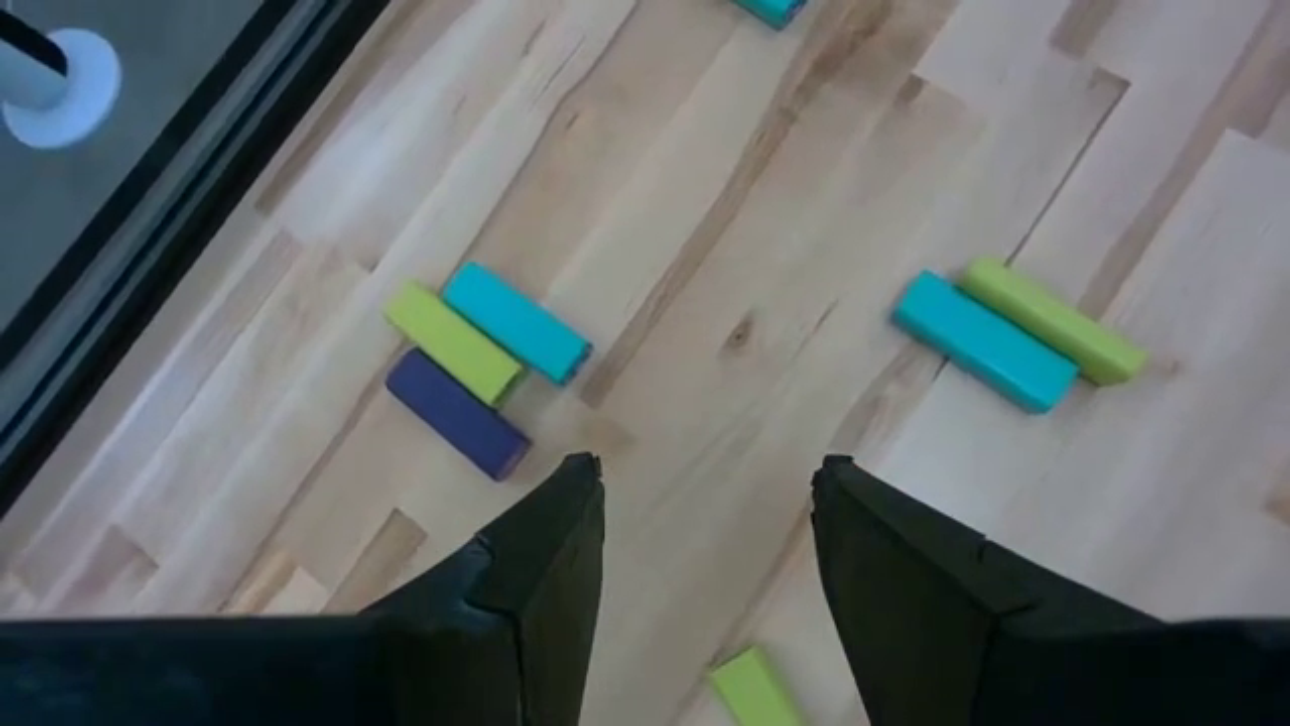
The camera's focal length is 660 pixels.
**Question:** open gripper how much for the cyan block @ column 992, row 349?
**Answer:** ~26 mm

**Question:** Would you mind estimating how wide the purple block @ column 424, row 386 is?
**Answer:** ~24 mm

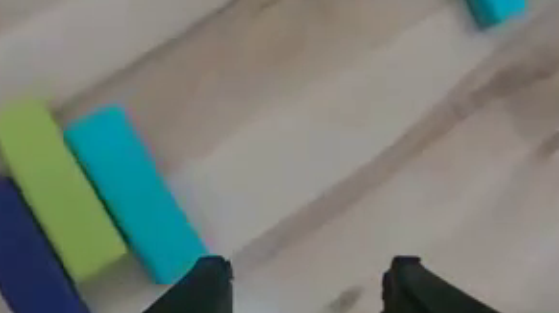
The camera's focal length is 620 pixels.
**Question:** open gripper how much for the yellow-green block @ column 48, row 177?
**Answer:** ~24 mm

